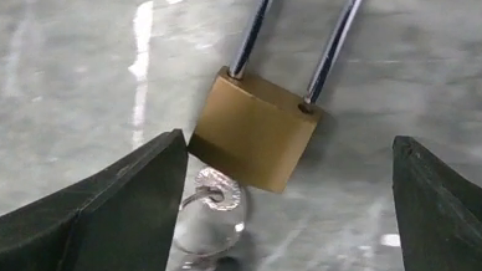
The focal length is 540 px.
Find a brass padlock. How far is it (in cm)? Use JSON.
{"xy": [259, 119], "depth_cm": 14.3}
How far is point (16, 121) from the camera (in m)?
0.170
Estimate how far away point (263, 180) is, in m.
0.149
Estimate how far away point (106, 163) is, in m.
0.171
